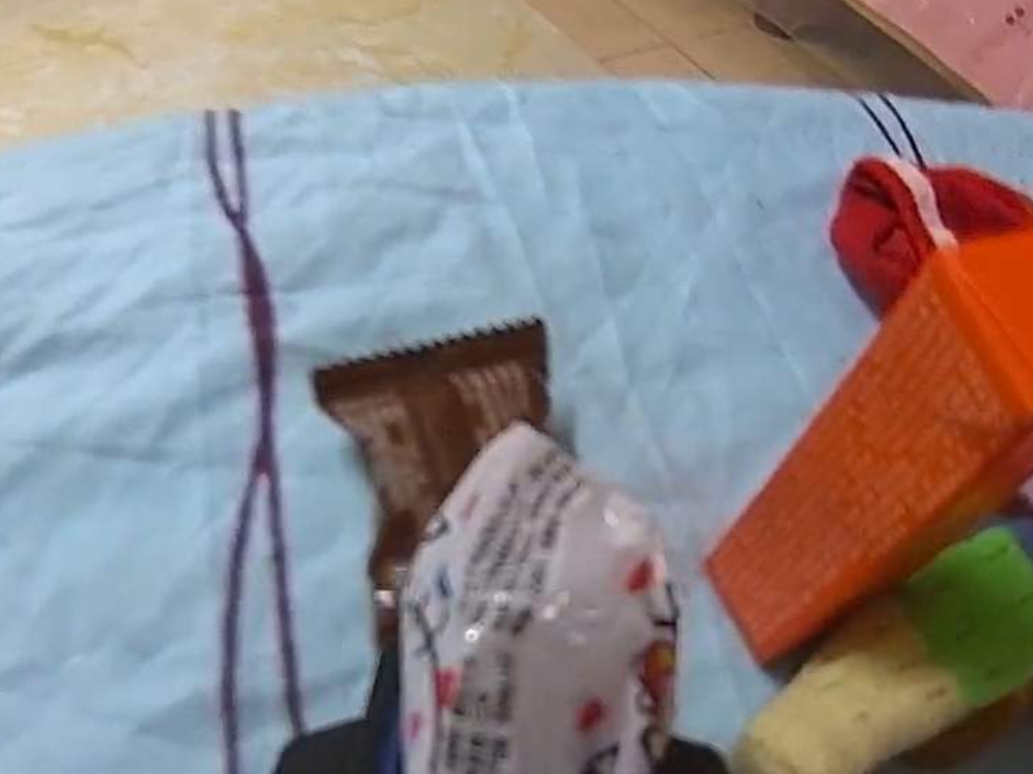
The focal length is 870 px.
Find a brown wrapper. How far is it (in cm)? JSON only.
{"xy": [419, 412], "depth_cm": 16.3}
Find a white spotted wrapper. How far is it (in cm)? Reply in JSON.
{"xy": [536, 601], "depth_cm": 8.8}
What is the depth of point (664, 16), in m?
1.627
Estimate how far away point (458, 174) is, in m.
0.214
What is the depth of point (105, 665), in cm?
14.4
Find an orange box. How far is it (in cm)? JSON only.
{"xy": [1011, 347], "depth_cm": 8.1}
